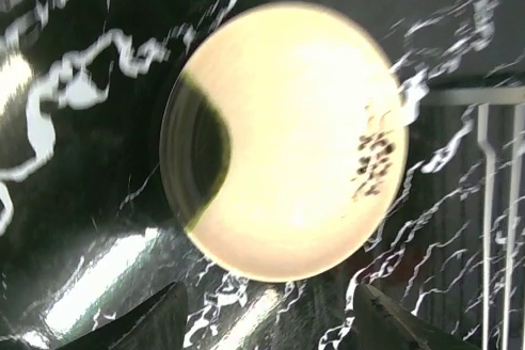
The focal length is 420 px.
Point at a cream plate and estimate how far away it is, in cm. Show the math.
Pixel: (285, 137)
Edge pixels: (283, 3), (283, 281)
Apparent size = 281 − 3 = 278 px
Physical size ≈ 15.1 cm
Distance = focal length × physical size ÷ apparent size = 420 × 15.1 ÷ 278 = 22.8 cm
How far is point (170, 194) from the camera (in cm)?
22.3
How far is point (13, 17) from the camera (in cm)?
17.9
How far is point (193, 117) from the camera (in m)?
0.22
